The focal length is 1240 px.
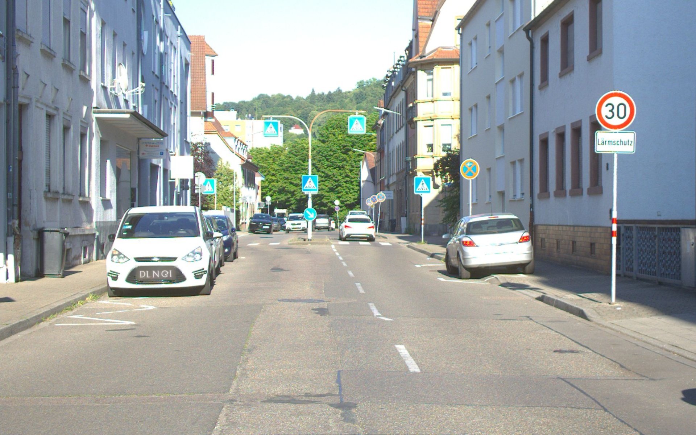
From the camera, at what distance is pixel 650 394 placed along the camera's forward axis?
10423 millimetres

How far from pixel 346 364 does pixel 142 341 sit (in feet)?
10.4

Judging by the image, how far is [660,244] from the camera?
2424 cm

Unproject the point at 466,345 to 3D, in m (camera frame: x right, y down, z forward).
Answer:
(1.38, 1.50, 14.18)

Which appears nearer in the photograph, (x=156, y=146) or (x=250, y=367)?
(x=250, y=367)

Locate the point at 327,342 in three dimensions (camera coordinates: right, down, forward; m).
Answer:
(-0.20, 1.46, 14.04)

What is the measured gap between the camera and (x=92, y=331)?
1572 cm

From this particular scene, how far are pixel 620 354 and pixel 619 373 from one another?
185cm

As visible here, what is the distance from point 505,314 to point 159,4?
1261 inches

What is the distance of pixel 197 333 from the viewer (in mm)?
15078

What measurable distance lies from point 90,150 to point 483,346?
20.0 m

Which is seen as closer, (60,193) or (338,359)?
(338,359)

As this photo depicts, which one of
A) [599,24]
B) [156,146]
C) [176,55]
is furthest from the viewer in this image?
[176,55]

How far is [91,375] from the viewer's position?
1142 centimetres

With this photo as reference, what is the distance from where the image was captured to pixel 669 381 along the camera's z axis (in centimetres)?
1138

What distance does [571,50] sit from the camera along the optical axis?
33.3 meters

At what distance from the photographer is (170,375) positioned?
1115cm

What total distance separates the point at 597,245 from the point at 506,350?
1629cm

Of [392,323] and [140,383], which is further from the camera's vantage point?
[392,323]

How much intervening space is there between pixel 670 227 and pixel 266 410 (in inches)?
622

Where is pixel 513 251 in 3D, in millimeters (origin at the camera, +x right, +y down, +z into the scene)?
(3775, 848, 27884)

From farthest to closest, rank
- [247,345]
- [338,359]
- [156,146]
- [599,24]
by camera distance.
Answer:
[156,146], [599,24], [247,345], [338,359]

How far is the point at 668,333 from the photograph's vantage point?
1559 cm
